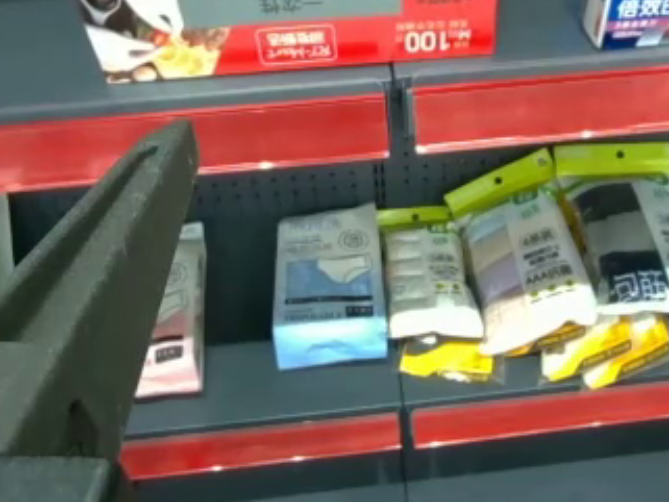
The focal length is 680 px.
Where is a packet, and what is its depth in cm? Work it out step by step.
Pixel: (434, 309)
Endpoints: (386, 279), (463, 271)
Span in pixels = √((463 − 386)² + (279 − 271)²) = 77 px
True span ≈ 9.1 cm
Depth = focal length × true span ÷ span in pixels = 680 × 9.1 ÷ 77 = 80.4 cm
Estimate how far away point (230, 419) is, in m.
0.709
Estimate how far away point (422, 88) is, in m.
0.417
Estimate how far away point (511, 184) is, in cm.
84.7
